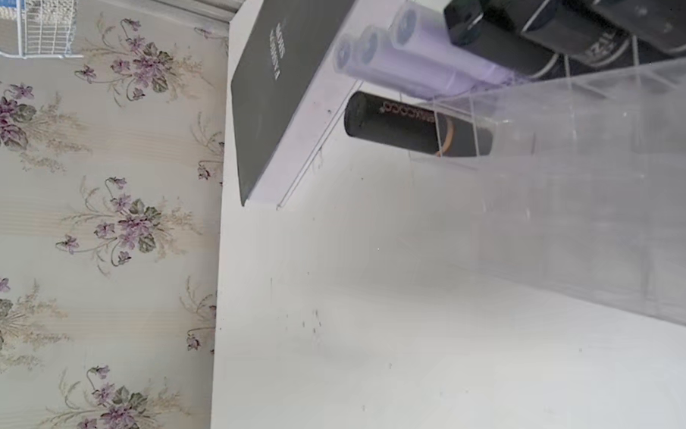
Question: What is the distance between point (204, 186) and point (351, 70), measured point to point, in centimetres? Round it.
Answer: 57

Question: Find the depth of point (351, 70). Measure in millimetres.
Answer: 215

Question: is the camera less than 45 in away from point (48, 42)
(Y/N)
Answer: Y

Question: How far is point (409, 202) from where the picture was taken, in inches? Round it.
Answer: 14

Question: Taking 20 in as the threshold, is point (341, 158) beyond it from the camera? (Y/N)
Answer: N

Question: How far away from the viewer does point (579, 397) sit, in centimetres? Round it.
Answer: 23

